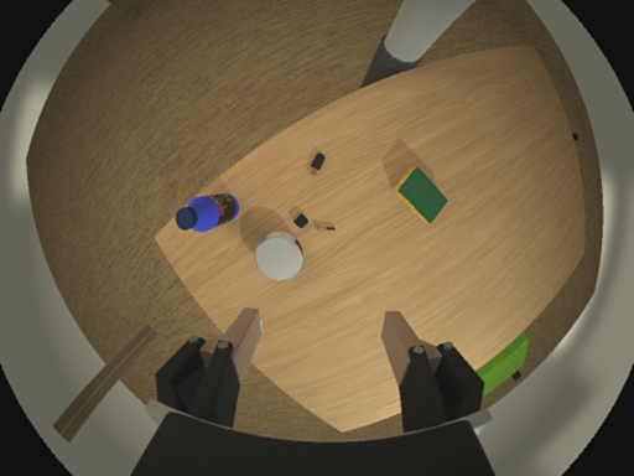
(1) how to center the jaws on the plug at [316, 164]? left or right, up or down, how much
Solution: left by 1.3 cm, then up by 11.7 cm
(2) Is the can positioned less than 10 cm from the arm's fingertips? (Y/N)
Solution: N
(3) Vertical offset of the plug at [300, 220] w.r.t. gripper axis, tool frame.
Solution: up by 2.0 cm
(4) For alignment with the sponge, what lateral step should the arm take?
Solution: right by 16.7 cm
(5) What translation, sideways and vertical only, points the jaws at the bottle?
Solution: left by 16.1 cm, then up by 4.7 cm
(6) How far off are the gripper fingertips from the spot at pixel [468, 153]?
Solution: 44.9 cm
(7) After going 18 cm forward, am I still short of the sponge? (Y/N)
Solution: Y
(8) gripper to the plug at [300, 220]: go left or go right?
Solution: left
